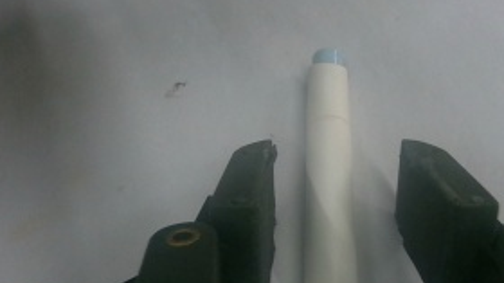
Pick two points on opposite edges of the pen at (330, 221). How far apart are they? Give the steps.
True size ≈ 1.2 cm
Edge pixels: (305, 221), (351, 221)
Apparent size = 351 − 305 = 46 px
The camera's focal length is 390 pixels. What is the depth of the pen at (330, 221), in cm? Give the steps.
Depth = focal length × true size ÷ apparent size = 390 × 1.2 ÷ 46 = 10.2 cm
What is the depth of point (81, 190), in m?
0.111
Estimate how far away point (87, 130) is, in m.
0.121
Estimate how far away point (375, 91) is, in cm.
13.1
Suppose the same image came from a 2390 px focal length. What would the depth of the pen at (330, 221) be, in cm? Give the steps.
Depth = focal length × true size ÷ apparent size = 2390 × 1.2 ÷ 46 = 62.3 cm
